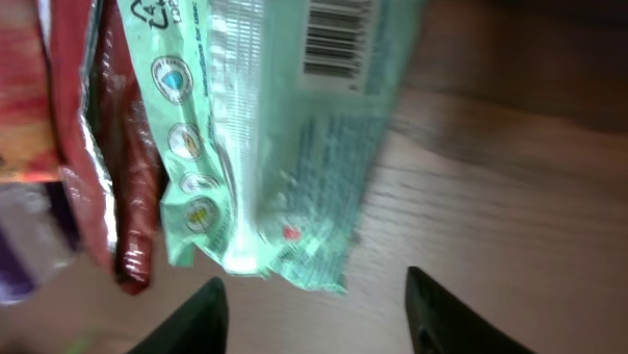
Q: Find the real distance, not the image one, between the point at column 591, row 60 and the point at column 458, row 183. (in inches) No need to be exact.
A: 2
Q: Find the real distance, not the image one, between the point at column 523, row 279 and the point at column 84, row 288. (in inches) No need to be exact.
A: 11
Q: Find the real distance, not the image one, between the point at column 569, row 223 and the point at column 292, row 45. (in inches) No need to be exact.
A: 4
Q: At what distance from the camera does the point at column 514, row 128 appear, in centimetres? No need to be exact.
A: 10
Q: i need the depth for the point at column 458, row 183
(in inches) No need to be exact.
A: 4
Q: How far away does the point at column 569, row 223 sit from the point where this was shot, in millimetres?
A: 105
